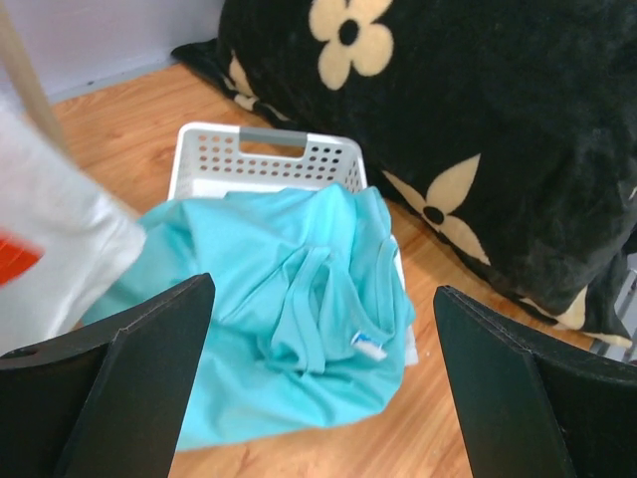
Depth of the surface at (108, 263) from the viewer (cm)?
19.6 centimetres
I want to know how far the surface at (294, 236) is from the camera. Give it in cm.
35.2 centimetres
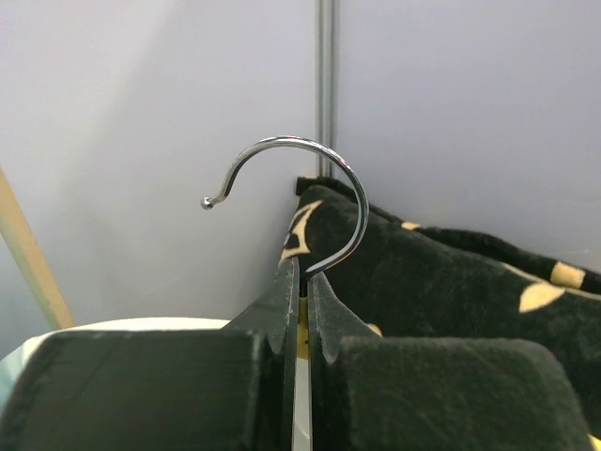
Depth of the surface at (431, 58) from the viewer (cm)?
55.7 centimetres
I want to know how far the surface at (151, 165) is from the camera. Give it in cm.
52.0 centimetres
